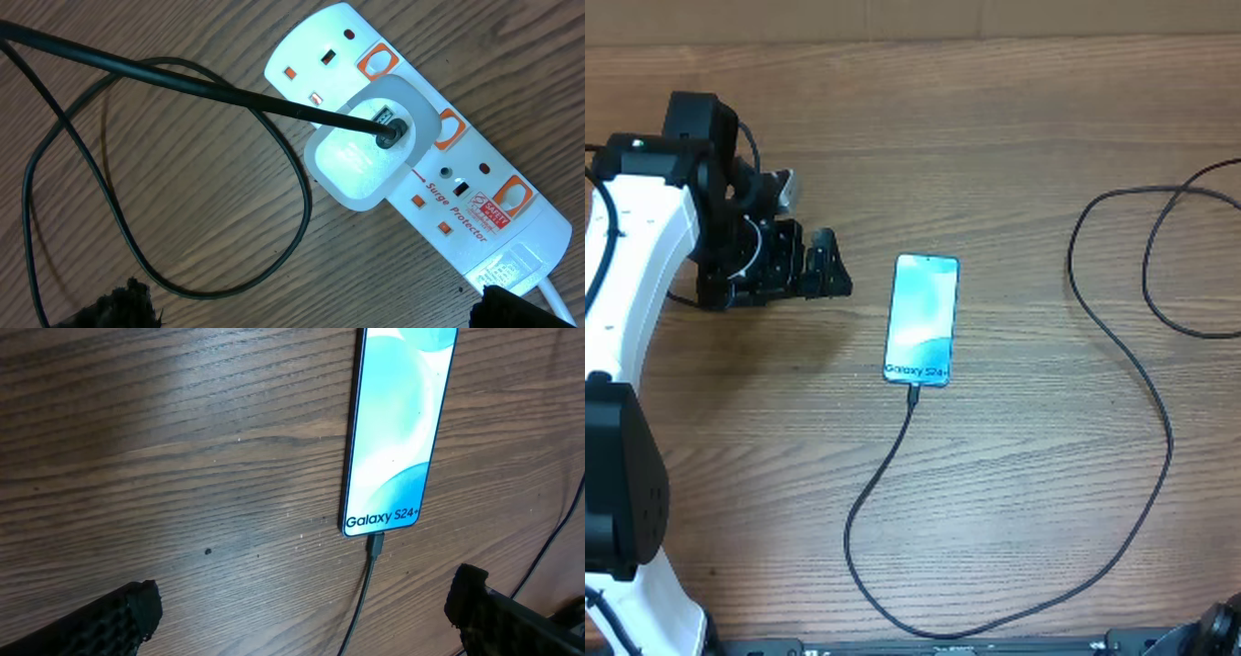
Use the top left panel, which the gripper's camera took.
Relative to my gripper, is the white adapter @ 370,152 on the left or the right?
The answer is right.
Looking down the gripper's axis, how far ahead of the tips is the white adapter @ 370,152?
The white adapter @ 370,152: 8.4 cm.
